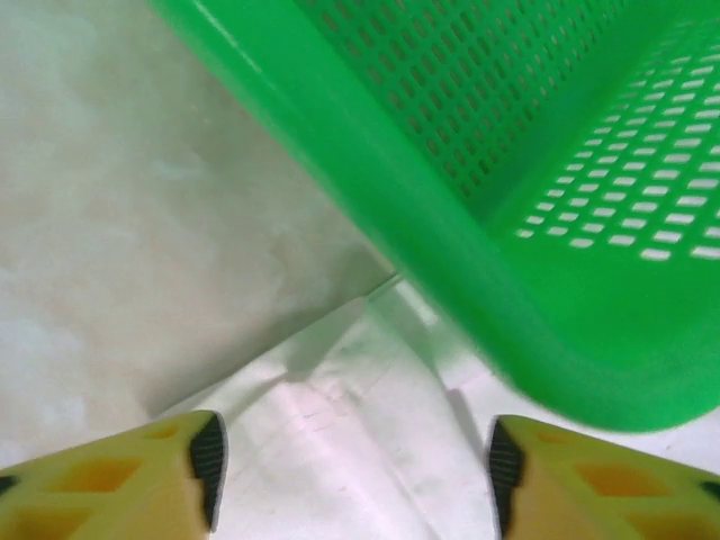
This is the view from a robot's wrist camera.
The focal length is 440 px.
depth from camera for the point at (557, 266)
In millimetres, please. around 142 mm
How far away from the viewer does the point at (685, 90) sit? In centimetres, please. around 16.8 cm
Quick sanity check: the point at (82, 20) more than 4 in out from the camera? yes
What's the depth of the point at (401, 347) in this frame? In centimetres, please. around 18.1 cm
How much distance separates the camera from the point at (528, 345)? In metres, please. around 0.085 m
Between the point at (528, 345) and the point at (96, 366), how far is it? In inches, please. around 5.0 in
